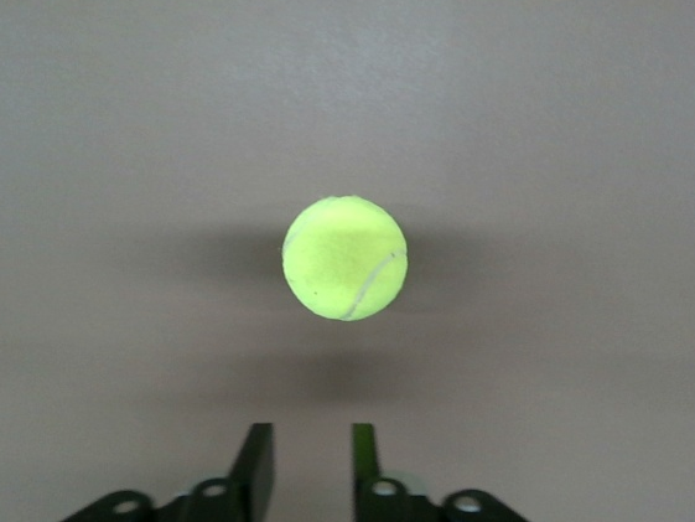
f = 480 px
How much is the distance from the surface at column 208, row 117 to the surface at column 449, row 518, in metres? Approx. 0.235 metres.
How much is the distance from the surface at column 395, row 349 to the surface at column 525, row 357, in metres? Approx. 0.081 metres.
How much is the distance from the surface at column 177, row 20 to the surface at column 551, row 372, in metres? Approx. 0.299 metres.
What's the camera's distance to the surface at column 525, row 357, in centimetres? Approx. 29.8 centimetres.
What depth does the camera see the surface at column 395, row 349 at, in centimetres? Approx. 29.7 centimetres.
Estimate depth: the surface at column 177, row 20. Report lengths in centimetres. Approx. 25.7 centimetres.
